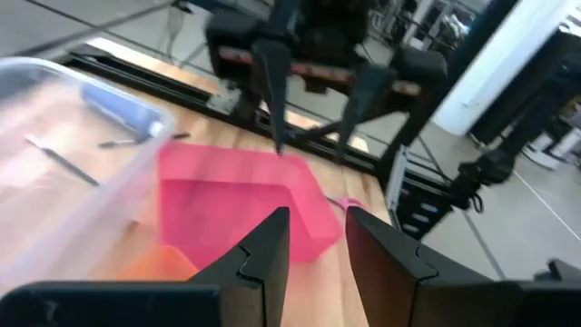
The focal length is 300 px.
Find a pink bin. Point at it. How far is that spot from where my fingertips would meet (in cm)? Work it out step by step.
Where the fingertips would meet: at (320, 217), depth: about 11.0 cm
Pink bin: at (227, 185), depth: about 51.0 cm
Forward = object depth - fingertip depth = 51.0 - 11.0 = 40.0 cm
Right of the fingertips: about -12.4 cm
Down from the fingertips: about 1.5 cm
Straight-line distance = sqrt(forward^2 + right^2 + down^2) = sqrt(40.0^2 + (-12.4)^2 + 1.5^2) = 41.9 cm
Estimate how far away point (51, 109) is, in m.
0.48
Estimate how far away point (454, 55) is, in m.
0.57
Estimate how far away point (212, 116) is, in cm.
65.2
